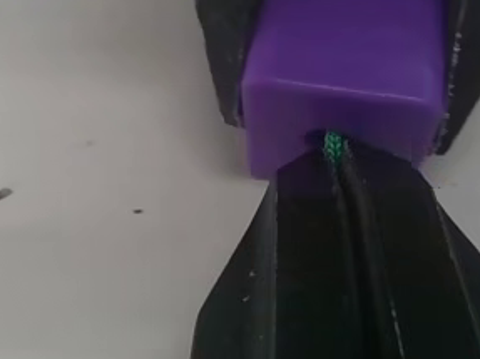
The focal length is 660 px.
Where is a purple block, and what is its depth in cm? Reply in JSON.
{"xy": [347, 59], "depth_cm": 9.4}
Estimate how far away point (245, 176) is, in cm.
11.3
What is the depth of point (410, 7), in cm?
9.9
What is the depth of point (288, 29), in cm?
9.7
